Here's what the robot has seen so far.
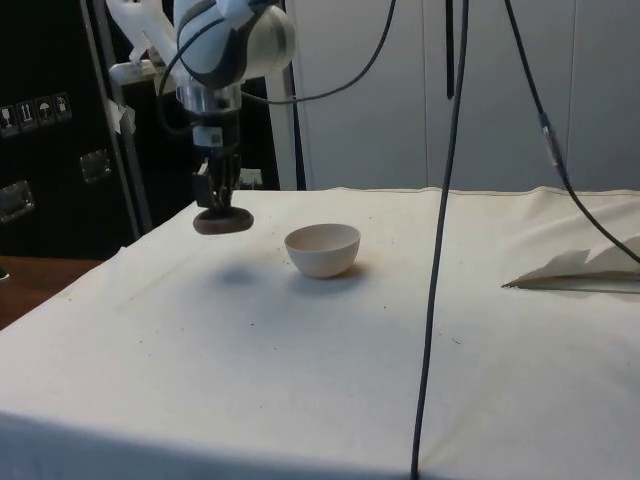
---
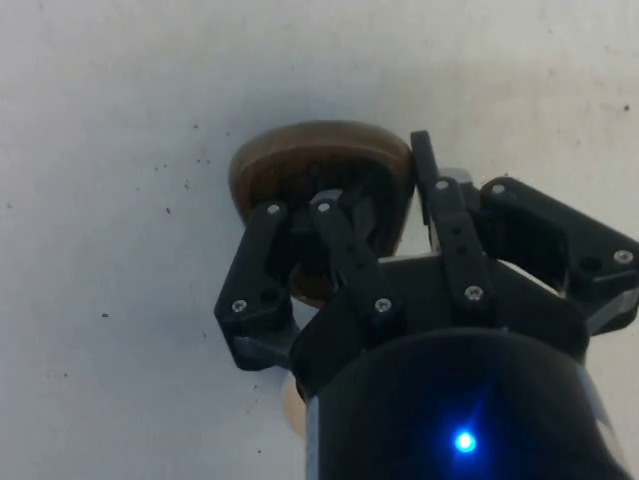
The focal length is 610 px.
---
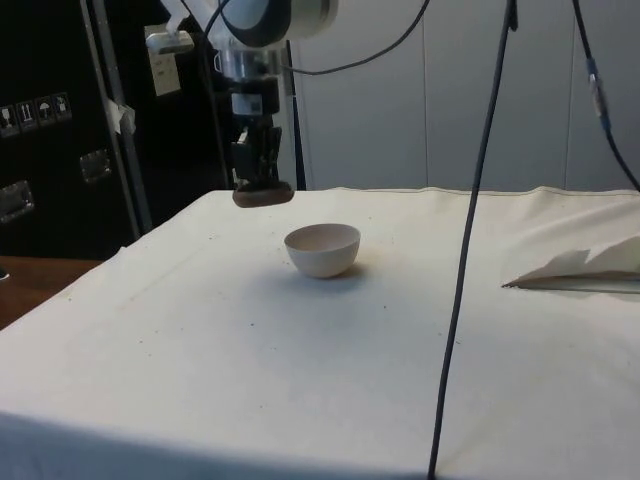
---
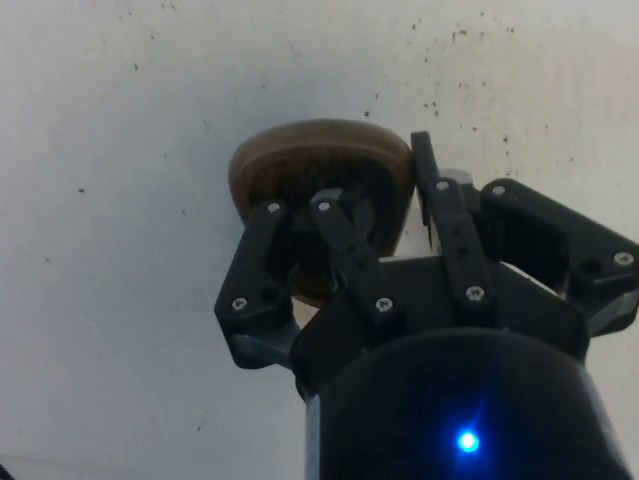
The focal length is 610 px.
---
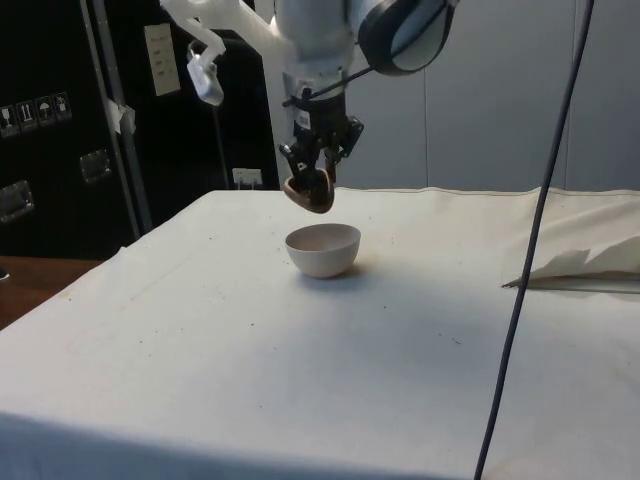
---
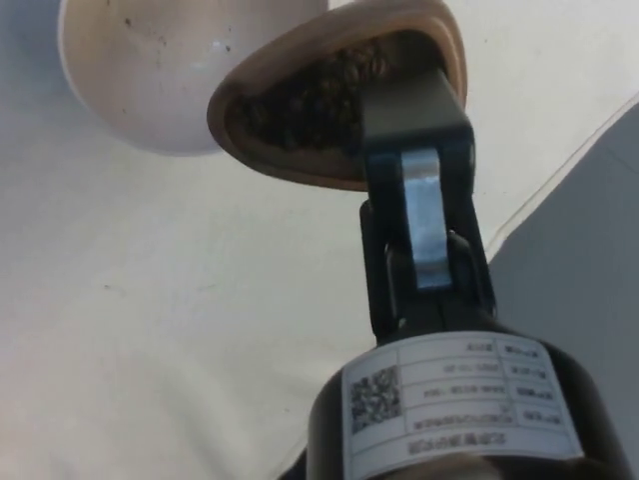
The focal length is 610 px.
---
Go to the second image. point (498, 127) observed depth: 326 mm.
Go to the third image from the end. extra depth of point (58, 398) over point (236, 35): 210 mm.
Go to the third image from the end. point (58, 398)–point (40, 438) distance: 71 mm.
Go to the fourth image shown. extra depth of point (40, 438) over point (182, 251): 151 mm.
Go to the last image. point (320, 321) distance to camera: 563 mm.
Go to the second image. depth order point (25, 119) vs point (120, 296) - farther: Point (120, 296).
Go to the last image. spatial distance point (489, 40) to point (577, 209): 738 mm.
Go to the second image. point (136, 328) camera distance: 421 mm.
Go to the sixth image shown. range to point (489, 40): 411 mm.
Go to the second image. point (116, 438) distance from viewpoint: 496 mm.
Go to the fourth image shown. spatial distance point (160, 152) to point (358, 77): 135 mm.
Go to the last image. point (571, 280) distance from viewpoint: 1092 mm.
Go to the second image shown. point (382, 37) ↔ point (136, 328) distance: 255 mm.
